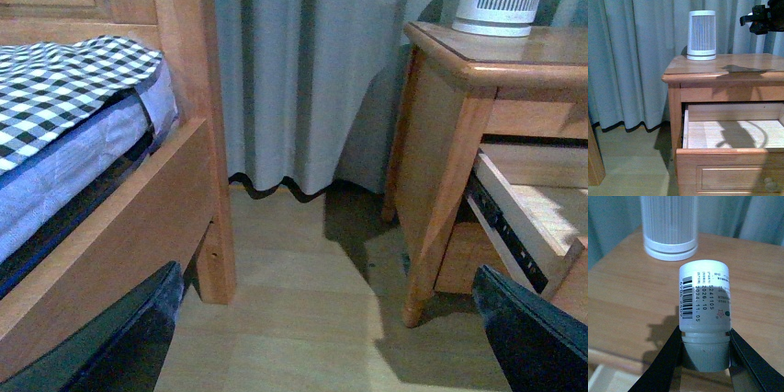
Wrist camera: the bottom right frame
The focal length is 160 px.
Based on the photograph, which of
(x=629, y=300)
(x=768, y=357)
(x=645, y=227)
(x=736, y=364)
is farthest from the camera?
(x=645, y=227)

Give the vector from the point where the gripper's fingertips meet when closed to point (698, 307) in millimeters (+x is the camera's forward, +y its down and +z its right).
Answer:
(-16, -17, -4)

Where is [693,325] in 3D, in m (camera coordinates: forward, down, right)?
(0.083, 0.016, 0.004)

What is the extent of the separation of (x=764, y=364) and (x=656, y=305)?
0.210 meters

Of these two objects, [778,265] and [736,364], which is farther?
[778,265]

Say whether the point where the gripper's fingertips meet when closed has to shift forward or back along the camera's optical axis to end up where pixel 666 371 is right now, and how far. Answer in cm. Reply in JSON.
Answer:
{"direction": "back", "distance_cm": 3.6}

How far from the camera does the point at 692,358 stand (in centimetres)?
8.1

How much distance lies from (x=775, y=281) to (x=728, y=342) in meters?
0.294

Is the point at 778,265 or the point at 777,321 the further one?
the point at 778,265

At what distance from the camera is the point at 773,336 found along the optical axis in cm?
23.3

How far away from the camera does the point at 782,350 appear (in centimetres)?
21.8

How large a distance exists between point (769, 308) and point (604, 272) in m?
0.306

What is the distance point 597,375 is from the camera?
303 millimetres

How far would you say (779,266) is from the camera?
36.9 cm

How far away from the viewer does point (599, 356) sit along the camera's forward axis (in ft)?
0.659

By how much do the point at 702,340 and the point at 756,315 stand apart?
209 mm

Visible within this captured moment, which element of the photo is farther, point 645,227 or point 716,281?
point 645,227

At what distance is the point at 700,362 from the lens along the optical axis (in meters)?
0.079

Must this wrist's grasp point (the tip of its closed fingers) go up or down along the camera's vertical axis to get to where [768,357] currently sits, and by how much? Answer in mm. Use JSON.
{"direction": "down", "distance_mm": 60}

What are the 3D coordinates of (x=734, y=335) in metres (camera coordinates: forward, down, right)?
(0.085, 0.022, 0.026)

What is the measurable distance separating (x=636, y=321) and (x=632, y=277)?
10.3 centimetres

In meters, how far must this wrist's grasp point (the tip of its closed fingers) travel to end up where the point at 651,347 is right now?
0.132

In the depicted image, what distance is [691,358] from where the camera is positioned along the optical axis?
0.081 meters

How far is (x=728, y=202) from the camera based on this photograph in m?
0.452

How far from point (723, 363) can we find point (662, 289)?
22.0cm

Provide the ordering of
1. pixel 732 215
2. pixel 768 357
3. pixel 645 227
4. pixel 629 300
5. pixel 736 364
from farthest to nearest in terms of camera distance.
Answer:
pixel 732 215 > pixel 645 227 > pixel 629 300 > pixel 768 357 > pixel 736 364

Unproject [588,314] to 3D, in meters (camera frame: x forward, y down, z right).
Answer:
(0.241, 0.030, -0.144)
